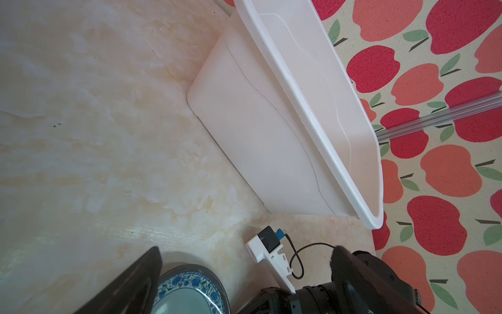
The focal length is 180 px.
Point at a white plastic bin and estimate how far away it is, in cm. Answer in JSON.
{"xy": [274, 101], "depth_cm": 20.0}
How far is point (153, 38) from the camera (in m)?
0.29
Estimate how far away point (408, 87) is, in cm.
62.7
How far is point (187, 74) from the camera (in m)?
0.31
